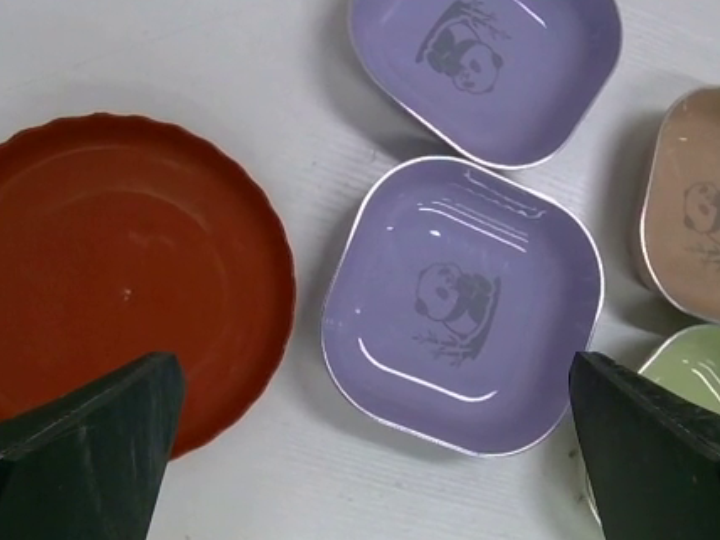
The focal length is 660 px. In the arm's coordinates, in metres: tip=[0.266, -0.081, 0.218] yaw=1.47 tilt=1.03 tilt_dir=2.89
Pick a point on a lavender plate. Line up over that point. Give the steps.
Lavender plate: pixel (461, 301)
Spot straight below the gripper: (289, 371)
Offset right in the image ≈ 0.097 m
Offset up in the image ≈ 0.039 m
Image right, in the arm's axes = (cos(yaw), sin(yaw)) = (cos(1.47), sin(1.47)) = (0.101, 0.995)
Image up, in the arm's axes = (-sin(yaw), cos(yaw)) = (-0.995, 0.101)
Move = offset right × image right + offset up × image up = 0.097 × (0.101, 0.995) + 0.039 × (-0.995, 0.101) = (-0.029, 0.100) m
Target = tip + move = (0.266, -0.081) + (-0.029, 0.100) = (0.237, 0.019) m
Distance to move = √((-0.029)² + 0.100²) = 0.104 m
Lined up before moving (within 0.02 m)? 0.104 ≥ 0.02, so no
